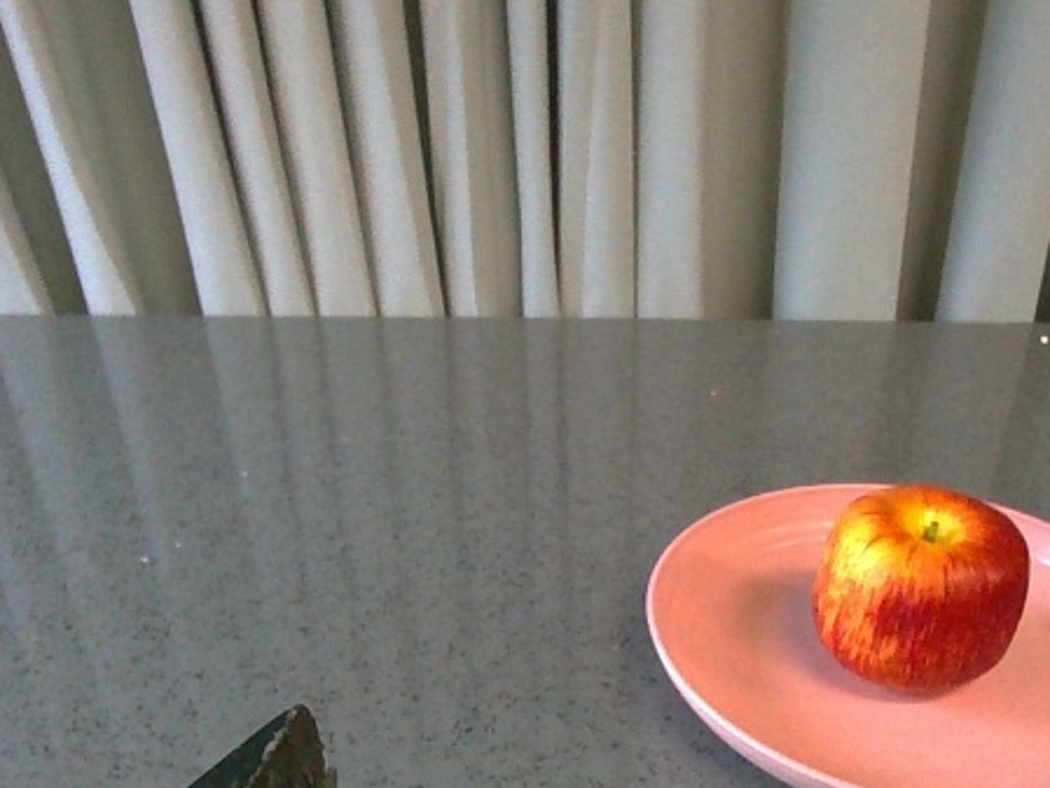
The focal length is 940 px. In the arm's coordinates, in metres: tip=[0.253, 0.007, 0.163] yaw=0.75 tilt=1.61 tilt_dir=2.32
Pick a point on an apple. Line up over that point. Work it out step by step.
Apple: pixel (920, 592)
Going straight down, the gripper lands: below the image
Offset right in the image ≈ 0.090 m
Offset up in the image ≈ 0.170 m
Image right, in the arm's axes = (cos(yaw), sin(yaw)) = (cos(0.75), sin(0.75)) = (0.732, 0.682)
Image up, in the arm's axes = (-sin(yaw), cos(yaw)) = (-0.682, 0.732)
Move = offset right × image right + offset up × image up = 0.090 × (0.732, 0.682) + 0.170 × (-0.682, 0.732) = (-0.050, 0.186) m
Target = tip + move = (0.253, 0.007) + (-0.050, 0.186) = (0.203, 0.193) m
Distance to move = √((-0.050)² + 0.186²) = 0.193 m
Lined up before the move (within 0.02 m)? 0.193 ≥ 0.02, so no
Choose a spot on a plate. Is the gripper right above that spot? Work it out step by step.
Plate: pixel (756, 662)
Going straight down, the gripper lands: below the image
Offset right in the image ≈ 0.047 m
Offset up in the image ≈ 0.202 m
Image right, in the arm's axes = (cos(yaw), sin(yaw)) = (cos(0.75), sin(0.75)) = (0.732, 0.682)
Image up, in the arm's axes = (-sin(yaw), cos(yaw)) = (-0.682, 0.732)
Move = offset right × image right + offset up × image up = 0.047 × (0.732, 0.682) + 0.202 × (-0.682, 0.732) = (-0.103, 0.180) m
Target = tip + move = (0.253, 0.007) + (-0.103, 0.180) = (0.150, 0.187) m
Distance to move = √((-0.103)² + 0.180²) = 0.207 m
Lined up (within 0.02 m)? 0.207 ≥ 0.02, so no
